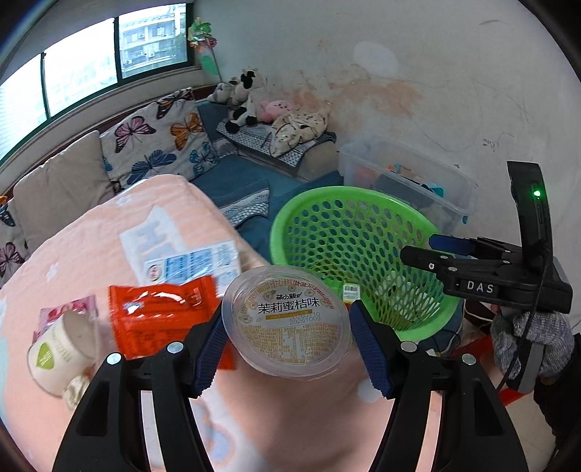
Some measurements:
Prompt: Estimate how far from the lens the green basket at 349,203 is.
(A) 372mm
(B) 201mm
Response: A

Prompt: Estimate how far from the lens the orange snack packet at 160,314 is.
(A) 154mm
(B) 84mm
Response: A

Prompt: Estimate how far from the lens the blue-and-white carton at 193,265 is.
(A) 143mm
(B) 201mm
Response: B

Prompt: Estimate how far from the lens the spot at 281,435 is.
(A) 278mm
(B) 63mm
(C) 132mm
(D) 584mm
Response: C

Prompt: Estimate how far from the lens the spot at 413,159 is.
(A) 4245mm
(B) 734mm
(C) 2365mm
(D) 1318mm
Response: B

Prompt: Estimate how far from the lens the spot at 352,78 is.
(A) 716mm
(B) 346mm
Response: A

